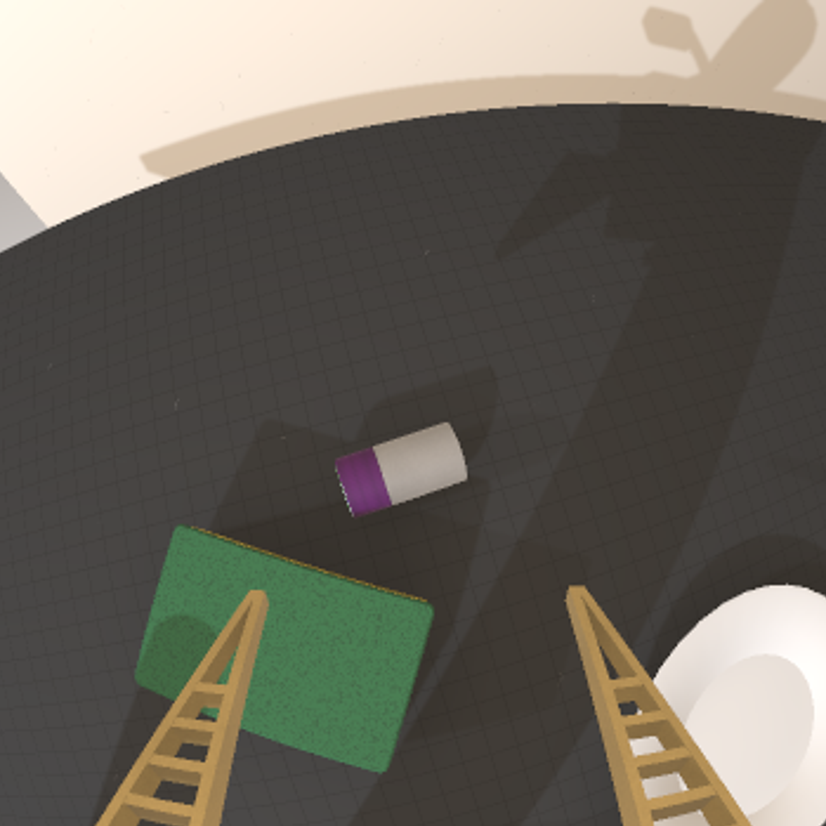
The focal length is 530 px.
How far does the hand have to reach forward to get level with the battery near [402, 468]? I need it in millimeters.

~89 millimeters

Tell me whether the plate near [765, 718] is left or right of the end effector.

right

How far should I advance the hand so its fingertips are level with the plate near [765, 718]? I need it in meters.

~0.018 meters

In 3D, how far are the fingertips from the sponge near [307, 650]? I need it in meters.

~0.082 meters

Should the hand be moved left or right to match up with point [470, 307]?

right

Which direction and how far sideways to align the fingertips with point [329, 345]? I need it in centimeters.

left by 4.1 centimeters

